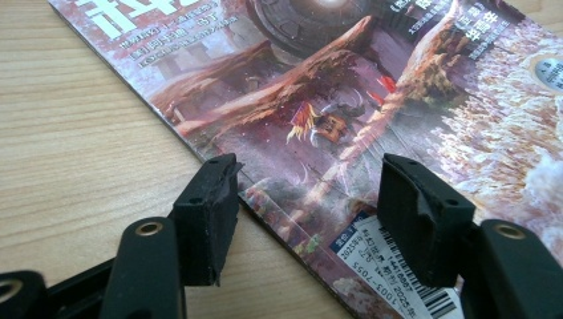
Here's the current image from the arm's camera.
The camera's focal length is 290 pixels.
Q1. In this picture, how far from the camera is pixel (203,79)?
[a] 13 cm [b] 28 cm [c] 19 cm
A1. a

Q2. Now find how far pixel (197,51) is from pixel (222,87). Roughly is fine.
A2. 3 cm

Q3. what is distance of pixel (357,206) to the camera
[a] 5 cm [b] 10 cm
A3. b

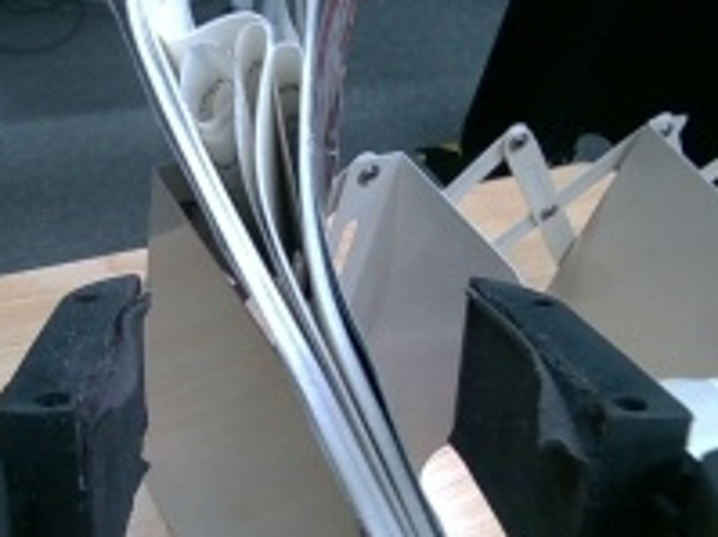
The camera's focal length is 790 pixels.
Q4. In this picture, how far from the camera is pixel (48,27)?
[a] 768 cm [b] 176 cm [c] 368 cm [d] 84 cm
A4. b

Q5. Now find how far pixel (48,27) is from pixel (297,300).
[a] 188 cm [b] 409 cm
A5. a

Q6. what is distance of pixel (543,495) to the camera
[a] 4 cm [b] 8 cm [c] 17 cm
A6. b

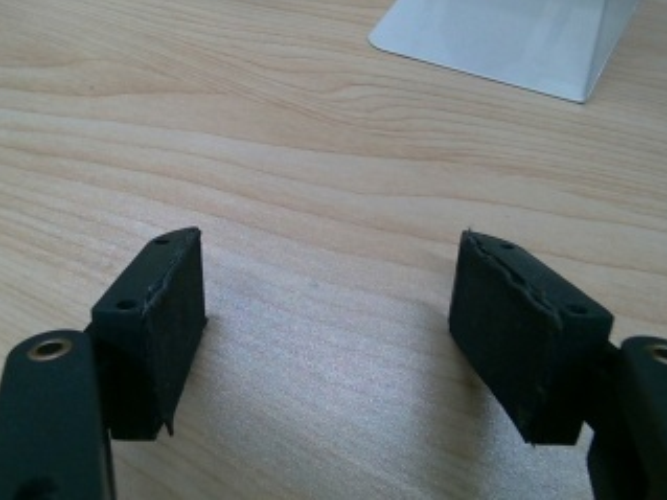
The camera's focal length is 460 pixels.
Q7. In this picture, how far from the camera is pixel (195,469)?
[a] 9 cm [b] 5 cm [c] 3 cm
A7. a

Q8. Now find how far pixel (195,469) is from pixel (224,141).
[a] 10 cm [b] 14 cm
A8. a

Q9. what is distance of pixel (419,446) to the camera
[a] 5 cm [b] 2 cm [c] 3 cm [d] 9 cm
A9. d

